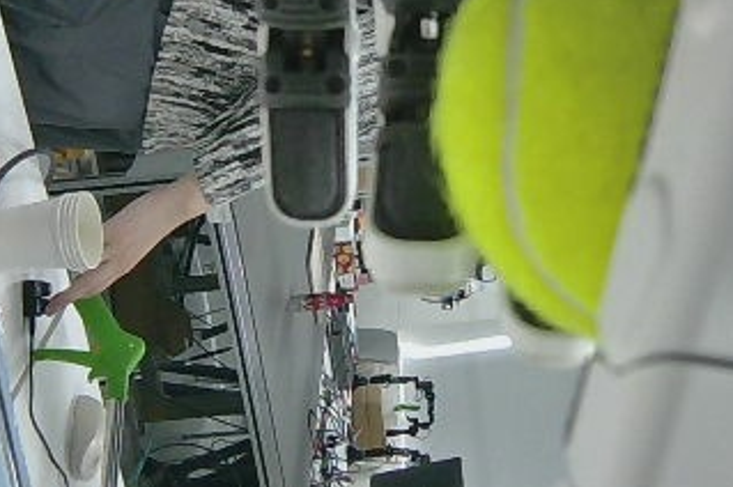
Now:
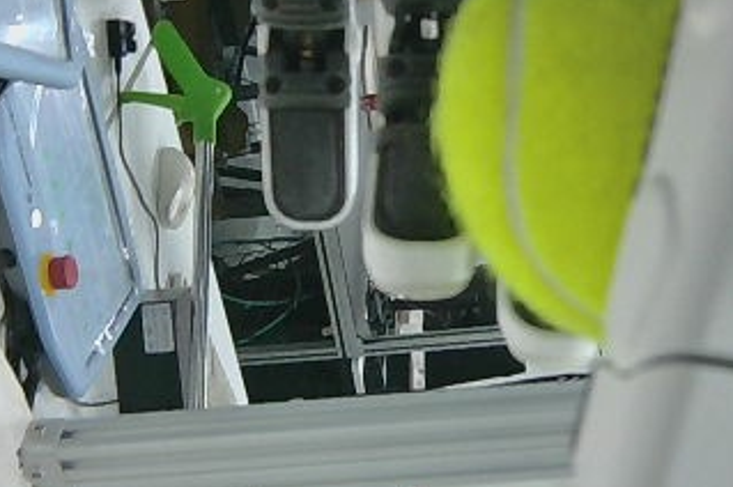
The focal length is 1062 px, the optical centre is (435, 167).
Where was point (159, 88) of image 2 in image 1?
[74, 344]
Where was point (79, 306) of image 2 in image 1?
out of view
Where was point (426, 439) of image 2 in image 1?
out of view
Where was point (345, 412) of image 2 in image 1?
out of view
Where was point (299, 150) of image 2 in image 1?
moved
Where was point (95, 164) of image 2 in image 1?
out of view
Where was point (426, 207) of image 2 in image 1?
moved
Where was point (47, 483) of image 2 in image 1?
out of view
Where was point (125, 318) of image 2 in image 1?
out of view
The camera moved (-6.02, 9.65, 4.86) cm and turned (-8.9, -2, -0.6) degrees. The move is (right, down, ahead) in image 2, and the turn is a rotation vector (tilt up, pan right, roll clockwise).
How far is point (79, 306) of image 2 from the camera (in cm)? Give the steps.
In image 1: out of view, so can't triangulate
Depth ~ 91.5 cm
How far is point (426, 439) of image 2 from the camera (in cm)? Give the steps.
In image 1: out of view, so can't triangulate
Depth ~ 66.2 cm
